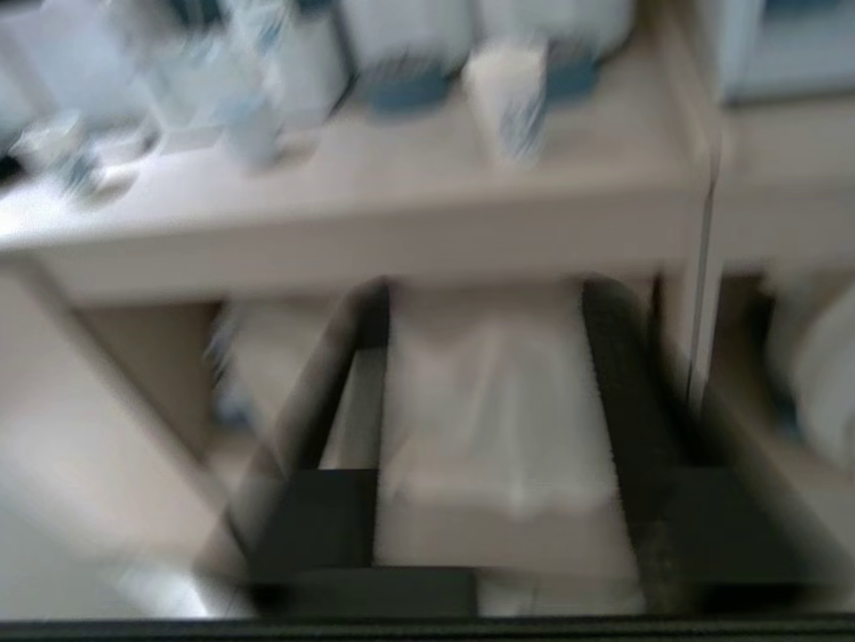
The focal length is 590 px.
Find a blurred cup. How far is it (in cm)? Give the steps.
Location: (509, 98)
Endpoints: (468, 97), (545, 101)
Size in the image = sqrt((545 - 468)^2 + (101 - 97)^2) = 77 px
True size: about 7.3 cm
Depth = focal length * true size / size in the image = 590 * 7.3 / 77 = 55.9 cm
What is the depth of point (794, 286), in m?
0.756
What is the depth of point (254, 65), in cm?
78.5
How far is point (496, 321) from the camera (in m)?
0.830
